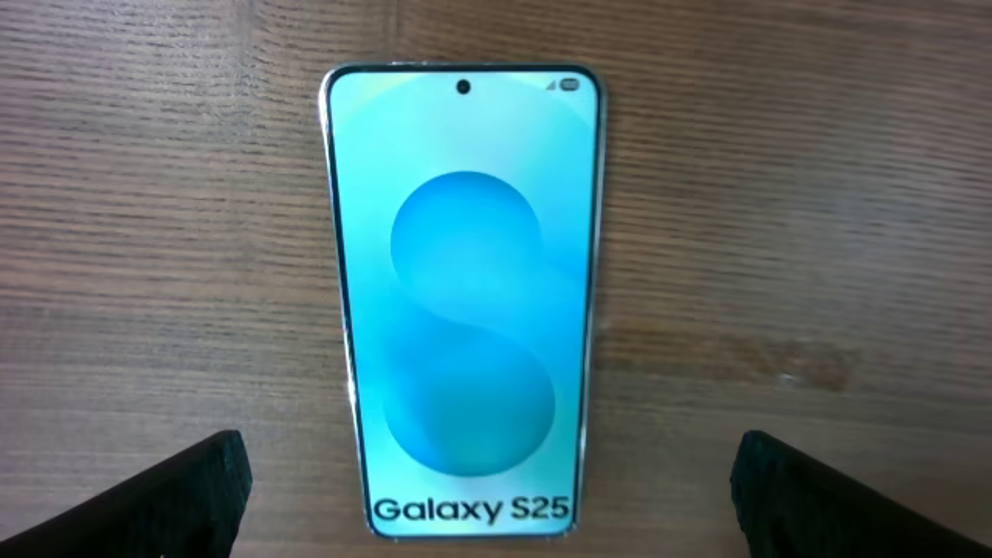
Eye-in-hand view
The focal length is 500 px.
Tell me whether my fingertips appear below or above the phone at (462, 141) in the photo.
below
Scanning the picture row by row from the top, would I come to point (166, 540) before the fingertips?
no
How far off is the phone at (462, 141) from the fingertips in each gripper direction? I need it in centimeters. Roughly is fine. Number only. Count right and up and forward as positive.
[-1, +5, +6]
